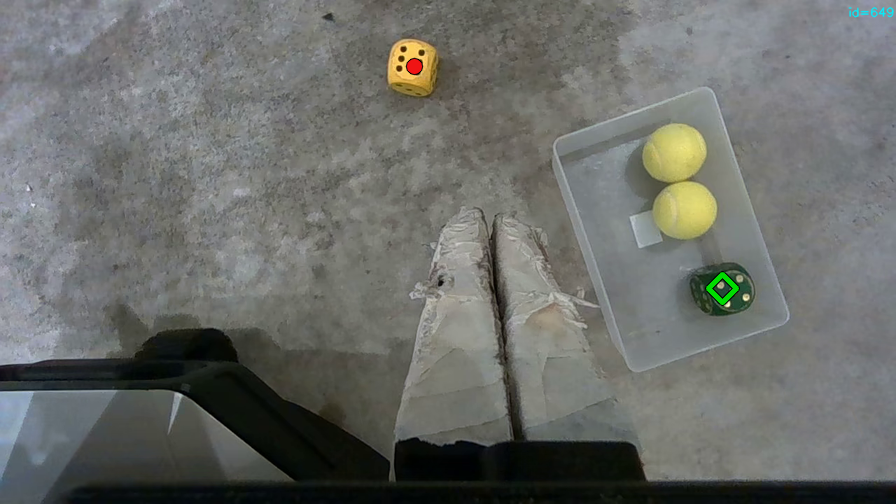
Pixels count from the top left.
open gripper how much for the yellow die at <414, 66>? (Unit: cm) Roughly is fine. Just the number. 6
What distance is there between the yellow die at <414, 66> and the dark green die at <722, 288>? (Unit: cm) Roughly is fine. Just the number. 43
